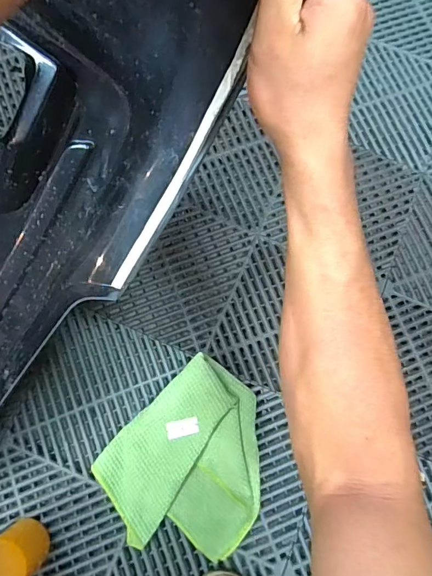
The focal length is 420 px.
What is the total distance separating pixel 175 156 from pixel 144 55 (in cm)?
8.6

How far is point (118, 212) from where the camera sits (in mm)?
416

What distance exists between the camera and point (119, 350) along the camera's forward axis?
58.5 cm

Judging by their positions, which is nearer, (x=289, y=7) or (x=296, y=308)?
(x=289, y=7)

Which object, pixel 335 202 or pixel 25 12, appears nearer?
pixel 335 202

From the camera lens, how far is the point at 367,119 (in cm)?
67.4

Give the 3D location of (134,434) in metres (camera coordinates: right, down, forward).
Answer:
(-0.105, 0.188, 0.544)

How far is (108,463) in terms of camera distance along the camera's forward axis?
537 mm

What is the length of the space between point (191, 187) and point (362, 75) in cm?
34.3

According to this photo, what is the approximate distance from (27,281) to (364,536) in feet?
1.330

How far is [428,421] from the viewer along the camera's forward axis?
578 millimetres

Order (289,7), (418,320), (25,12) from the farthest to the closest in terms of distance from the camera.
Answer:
(418,320) → (25,12) → (289,7)

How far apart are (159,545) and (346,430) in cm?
38.2

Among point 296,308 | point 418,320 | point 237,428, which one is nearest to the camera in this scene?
point 296,308

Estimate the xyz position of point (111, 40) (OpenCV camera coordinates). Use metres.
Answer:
(-0.091, -0.214, 0.367)

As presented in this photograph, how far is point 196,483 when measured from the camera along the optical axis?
0.544 m

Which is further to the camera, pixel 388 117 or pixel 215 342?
pixel 388 117

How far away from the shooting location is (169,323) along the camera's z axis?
598 millimetres

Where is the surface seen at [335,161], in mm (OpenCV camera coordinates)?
(73, -78, 260)

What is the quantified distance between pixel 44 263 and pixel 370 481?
0.383 m

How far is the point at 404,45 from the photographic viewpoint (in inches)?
27.78

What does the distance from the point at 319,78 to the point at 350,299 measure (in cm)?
13.4

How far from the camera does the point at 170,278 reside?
0.613 meters
